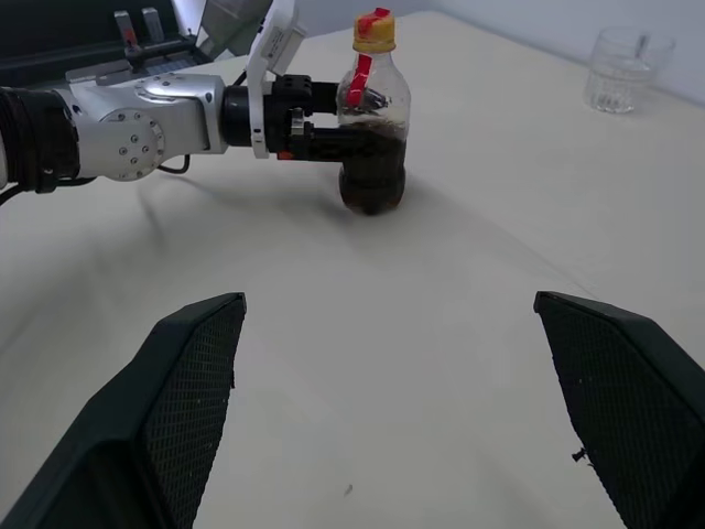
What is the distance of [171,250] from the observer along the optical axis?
1.178 ft

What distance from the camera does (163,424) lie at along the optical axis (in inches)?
2.45

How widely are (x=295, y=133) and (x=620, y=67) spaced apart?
41.8 cm

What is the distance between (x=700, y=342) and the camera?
0.914 ft

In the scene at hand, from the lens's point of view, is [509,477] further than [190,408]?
Yes

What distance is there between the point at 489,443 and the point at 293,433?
0.108 metres

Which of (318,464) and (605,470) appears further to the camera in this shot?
(318,464)

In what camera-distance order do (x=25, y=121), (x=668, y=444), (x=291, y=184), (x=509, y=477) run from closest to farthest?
1. (x=668, y=444)
2. (x=509, y=477)
3. (x=25, y=121)
4. (x=291, y=184)

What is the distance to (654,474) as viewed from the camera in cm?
6.5

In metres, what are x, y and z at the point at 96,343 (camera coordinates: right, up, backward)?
(-0.170, -0.053, -0.293)

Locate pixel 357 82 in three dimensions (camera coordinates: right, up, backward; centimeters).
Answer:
(0.9, 13.9, -32.5)

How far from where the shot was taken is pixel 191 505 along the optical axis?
7.0 centimetres

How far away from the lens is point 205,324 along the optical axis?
80 millimetres

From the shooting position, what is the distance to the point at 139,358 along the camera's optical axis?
69mm

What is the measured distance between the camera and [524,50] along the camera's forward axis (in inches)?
27.13

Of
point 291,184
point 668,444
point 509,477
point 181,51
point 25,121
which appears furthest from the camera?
point 181,51

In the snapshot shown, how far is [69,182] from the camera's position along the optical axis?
12.41 inches

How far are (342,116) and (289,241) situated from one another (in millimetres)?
110

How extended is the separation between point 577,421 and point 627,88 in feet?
1.837

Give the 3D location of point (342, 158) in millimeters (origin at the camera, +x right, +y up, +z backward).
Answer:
(-3, 87, -350)

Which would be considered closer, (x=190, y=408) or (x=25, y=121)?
(x=190, y=408)

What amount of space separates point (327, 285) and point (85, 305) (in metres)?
0.179
